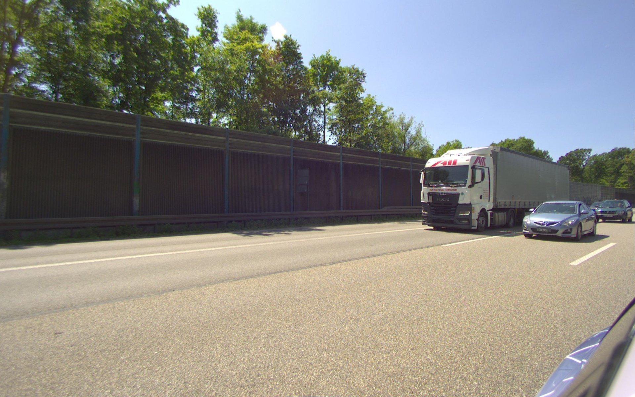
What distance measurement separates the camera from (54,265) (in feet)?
22.9

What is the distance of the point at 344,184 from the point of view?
70.3 feet

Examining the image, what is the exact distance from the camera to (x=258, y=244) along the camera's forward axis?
1042 centimetres

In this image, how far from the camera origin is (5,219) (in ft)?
36.2

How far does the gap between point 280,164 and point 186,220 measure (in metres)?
6.40

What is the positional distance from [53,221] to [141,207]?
3.26 metres

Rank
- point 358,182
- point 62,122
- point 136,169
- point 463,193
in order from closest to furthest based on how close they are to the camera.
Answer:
1. point 62,122
2. point 136,169
3. point 463,193
4. point 358,182

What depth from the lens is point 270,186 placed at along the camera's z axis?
1774 cm

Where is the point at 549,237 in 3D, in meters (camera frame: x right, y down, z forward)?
(8.99, 1.58, 12.52)

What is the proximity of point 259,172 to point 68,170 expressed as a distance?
8.07 m

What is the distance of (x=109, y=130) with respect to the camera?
13.1 m

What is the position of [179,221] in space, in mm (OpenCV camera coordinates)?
(-5419, 1040, 13297)

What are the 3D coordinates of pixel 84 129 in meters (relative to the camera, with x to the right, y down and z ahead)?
(-8.73, -2.40, 12.53)

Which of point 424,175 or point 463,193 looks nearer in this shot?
point 463,193

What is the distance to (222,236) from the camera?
40.2 ft

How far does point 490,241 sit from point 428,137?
34.9m

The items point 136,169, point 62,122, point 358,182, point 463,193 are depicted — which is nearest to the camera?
point 62,122

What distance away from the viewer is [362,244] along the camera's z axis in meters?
10.4

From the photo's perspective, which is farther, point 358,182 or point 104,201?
point 358,182

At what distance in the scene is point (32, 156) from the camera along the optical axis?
452 inches

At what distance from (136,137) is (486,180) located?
15651 millimetres

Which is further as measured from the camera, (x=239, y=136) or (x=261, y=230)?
(x=239, y=136)

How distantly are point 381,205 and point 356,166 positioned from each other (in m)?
3.70
